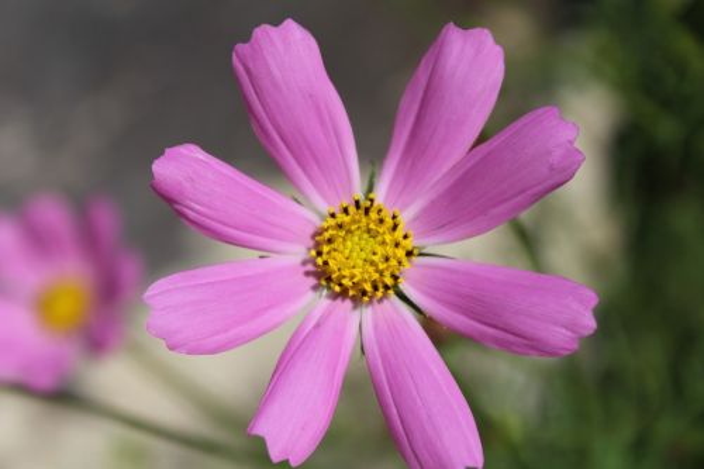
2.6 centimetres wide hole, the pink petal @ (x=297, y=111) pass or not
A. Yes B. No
A. Yes
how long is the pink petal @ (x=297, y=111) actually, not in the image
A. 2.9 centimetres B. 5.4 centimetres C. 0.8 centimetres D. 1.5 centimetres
A. 2.9 centimetres
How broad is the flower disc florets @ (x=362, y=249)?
1.6 centimetres.
